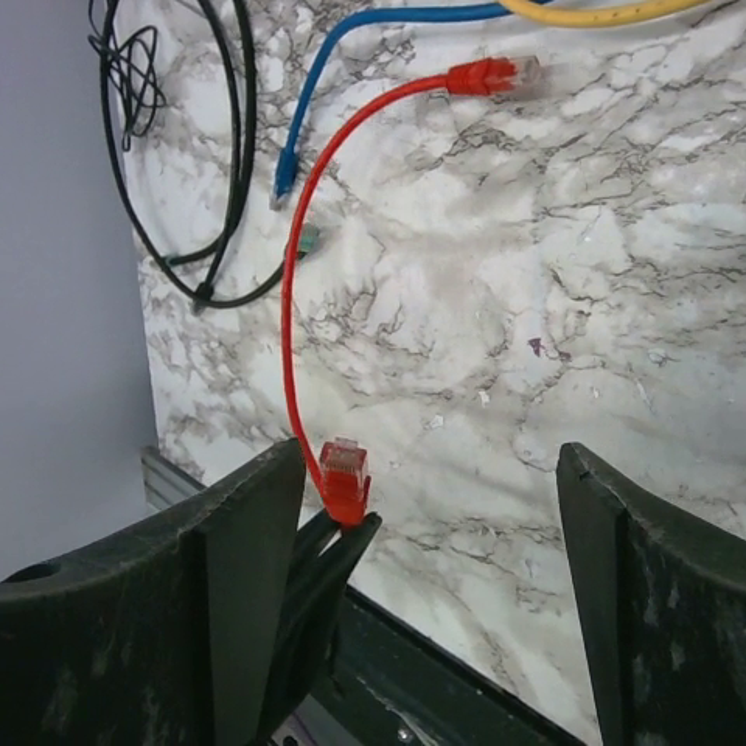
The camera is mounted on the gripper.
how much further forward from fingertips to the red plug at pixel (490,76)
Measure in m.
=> approx. 0.190 m
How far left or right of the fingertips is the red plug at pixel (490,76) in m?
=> right 0.023 m
